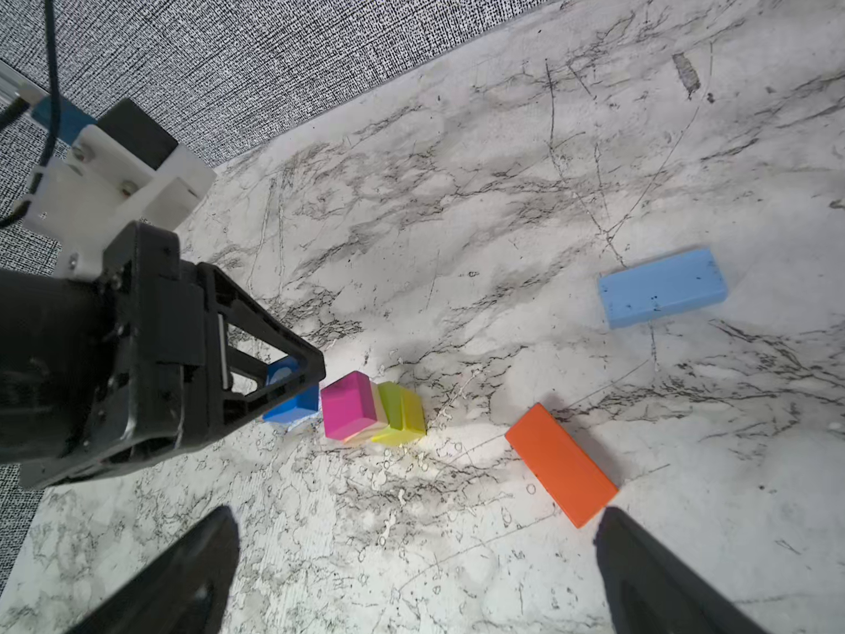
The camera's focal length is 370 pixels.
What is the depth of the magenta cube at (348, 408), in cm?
21.8
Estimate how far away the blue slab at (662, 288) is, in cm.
20.9
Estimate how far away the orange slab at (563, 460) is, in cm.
20.6
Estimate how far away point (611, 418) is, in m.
0.218
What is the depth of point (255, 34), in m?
0.494
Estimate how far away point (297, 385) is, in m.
0.184
